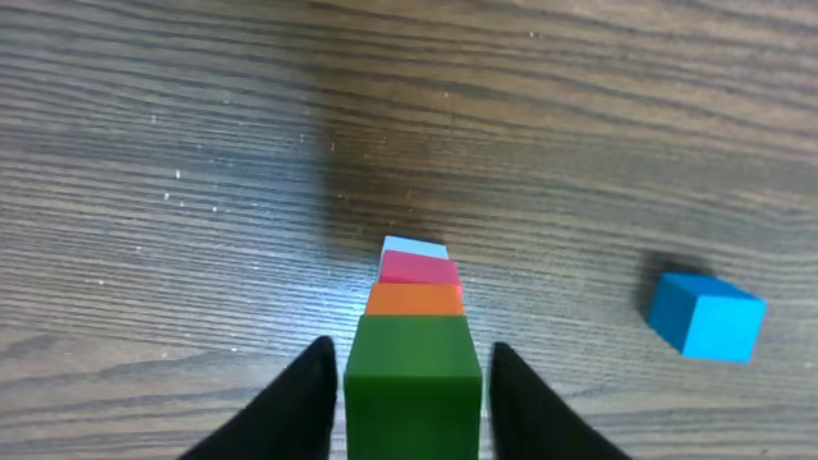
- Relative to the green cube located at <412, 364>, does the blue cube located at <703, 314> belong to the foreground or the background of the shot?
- The background
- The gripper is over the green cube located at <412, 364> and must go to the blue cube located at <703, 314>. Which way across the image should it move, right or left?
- Right
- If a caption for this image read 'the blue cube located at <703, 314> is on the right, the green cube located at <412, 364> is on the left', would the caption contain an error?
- No
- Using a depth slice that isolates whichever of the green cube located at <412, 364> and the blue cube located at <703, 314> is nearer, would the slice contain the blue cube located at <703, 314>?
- No
